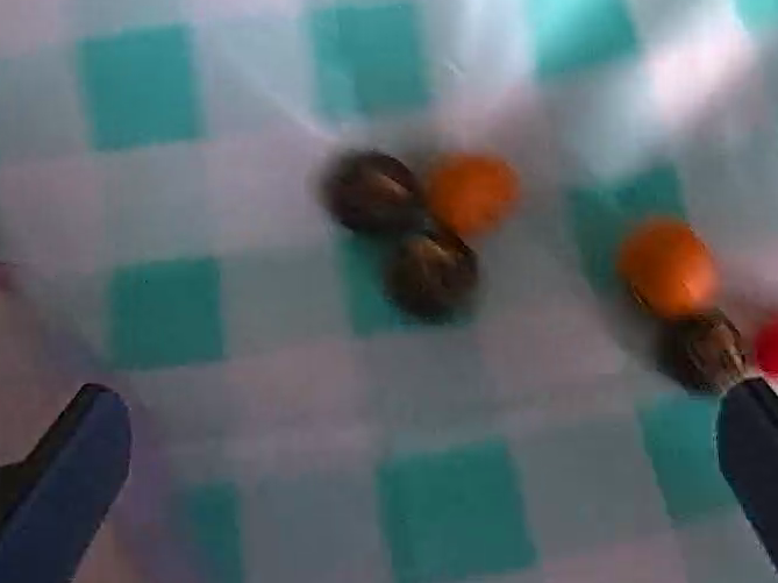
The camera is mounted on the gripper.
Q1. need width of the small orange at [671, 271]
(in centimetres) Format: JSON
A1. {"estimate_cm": 3.9}

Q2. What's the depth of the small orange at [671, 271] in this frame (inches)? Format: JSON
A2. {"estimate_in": 11.8}

